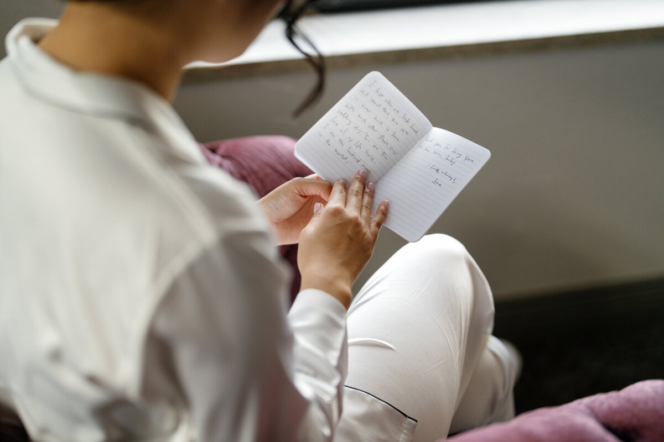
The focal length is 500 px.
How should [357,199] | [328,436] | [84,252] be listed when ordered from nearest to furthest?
[84,252], [328,436], [357,199]

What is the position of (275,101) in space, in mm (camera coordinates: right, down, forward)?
(-126, -270, 1118)

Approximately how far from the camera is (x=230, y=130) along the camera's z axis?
3.82 ft

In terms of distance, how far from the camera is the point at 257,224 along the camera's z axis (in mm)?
327

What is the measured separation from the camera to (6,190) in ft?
1.08

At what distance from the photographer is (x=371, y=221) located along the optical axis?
0.62 m

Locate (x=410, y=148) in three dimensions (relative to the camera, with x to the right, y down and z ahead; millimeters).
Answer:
(109, -101, 690)

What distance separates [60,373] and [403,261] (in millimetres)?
532

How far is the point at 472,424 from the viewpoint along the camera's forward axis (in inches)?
32.3

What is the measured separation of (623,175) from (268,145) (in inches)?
33.8

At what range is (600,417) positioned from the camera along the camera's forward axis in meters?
0.47

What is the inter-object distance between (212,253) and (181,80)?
2.87 feet

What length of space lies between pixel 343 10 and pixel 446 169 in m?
0.76

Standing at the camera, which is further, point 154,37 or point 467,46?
point 467,46

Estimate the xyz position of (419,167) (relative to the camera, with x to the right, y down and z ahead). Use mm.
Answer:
(116, -71, 657)

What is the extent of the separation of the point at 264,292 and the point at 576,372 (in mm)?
1084

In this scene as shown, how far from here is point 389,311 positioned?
0.69 meters

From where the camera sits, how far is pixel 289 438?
388mm

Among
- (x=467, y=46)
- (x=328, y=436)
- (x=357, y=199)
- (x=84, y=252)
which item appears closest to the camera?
(x=84, y=252)

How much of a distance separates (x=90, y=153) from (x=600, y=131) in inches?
46.0

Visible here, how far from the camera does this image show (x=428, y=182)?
0.64m

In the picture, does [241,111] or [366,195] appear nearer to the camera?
[366,195]

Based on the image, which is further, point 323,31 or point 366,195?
point 323,31
